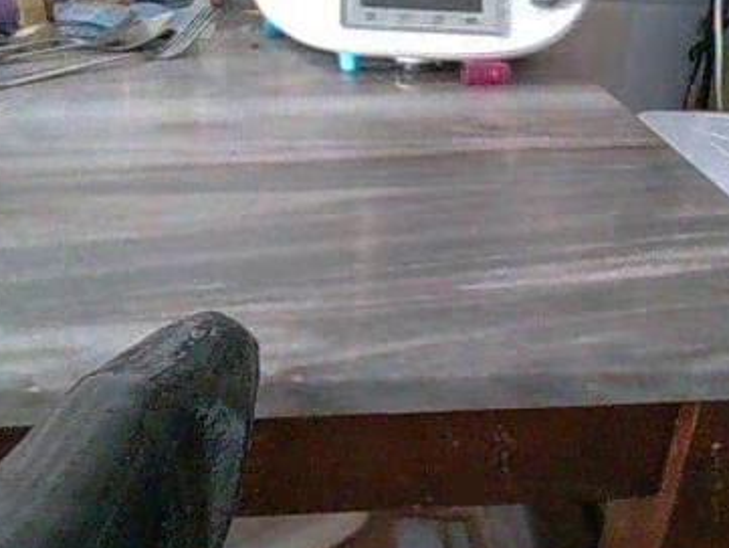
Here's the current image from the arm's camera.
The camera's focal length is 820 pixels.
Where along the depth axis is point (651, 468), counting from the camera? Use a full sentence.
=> The depth of point (651, 468) is 34.2 centimetres.
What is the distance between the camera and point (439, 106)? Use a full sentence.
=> The camera's distance to point (439, 106) comes out to 56.0 centimetres.
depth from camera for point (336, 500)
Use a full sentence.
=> The photo places point (336, 500) at a depth of 34.3 centimetres.
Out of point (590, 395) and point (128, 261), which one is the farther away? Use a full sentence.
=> Between point (590, 395) and point (128, 261), the greater distance from the camera belongs to point (128, 261).
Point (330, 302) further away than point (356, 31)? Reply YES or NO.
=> NO
